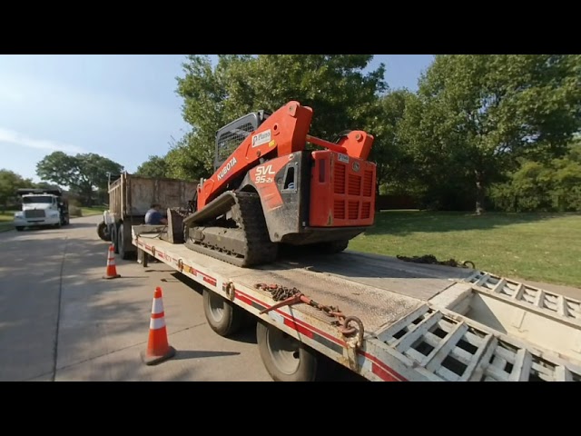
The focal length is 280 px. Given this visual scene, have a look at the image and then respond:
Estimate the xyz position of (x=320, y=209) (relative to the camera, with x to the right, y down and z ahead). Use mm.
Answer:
(362, -106, 3465)

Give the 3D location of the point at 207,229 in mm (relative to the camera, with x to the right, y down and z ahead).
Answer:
(-1432, 196, 4863)

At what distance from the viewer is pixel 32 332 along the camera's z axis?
3811 millimetres

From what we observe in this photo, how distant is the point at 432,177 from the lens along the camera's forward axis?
83.8 feet

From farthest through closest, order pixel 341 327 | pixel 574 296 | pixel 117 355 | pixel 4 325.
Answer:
1. pixel 574 296
2. pixel 4 325
3. pixel 117 355
4. pixel 341 327

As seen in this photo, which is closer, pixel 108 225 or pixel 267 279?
pixel 267 279

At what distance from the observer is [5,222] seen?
979 inches

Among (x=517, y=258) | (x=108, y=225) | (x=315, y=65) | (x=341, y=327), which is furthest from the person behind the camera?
(x=315, y=65)

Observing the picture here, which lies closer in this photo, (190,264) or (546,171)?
(190,264)

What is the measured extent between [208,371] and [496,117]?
2294 centimetres

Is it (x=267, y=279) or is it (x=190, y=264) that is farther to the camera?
(x=190, y=264)

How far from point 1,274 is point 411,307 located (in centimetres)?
911

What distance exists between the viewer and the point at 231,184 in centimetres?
511

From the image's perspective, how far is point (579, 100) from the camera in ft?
58.8

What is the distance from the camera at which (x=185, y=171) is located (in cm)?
1609

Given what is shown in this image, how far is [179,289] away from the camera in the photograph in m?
5.75

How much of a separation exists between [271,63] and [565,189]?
28.7 m

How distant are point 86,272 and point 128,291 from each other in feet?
7.62

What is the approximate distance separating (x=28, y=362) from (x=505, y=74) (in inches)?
988

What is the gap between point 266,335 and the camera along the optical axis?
295cm

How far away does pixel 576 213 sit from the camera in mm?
20781

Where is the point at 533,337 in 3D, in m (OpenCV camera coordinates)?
(2.40, 1.18, 2.79)

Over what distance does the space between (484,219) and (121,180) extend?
1963 cm
